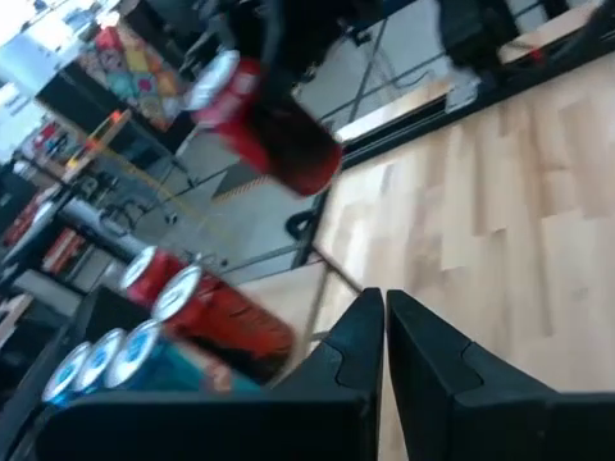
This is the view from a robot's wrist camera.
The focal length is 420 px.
At what distance from the camera does the surface at [304, 92] appear?
a. 244.4 inches
b. 165.2 inches
c. 361.4 inches
b
Give me the depth of the surface at [311, 172].
a. 23.5 inches
b. 7.4 inches
c. 13.2 inches
d. 42.0 inches
c
How far is the surface at [165, 124] from me, looking through this camera?
a. 225.5 inches
b. 420.3 inches
a
I'd like to know the distance between the surface at [606, 176] and the surface at [304, 92].
a. 224.3 inches
b. 157.2 inches
c. 77.2 inches
d. 110.2 inches
b
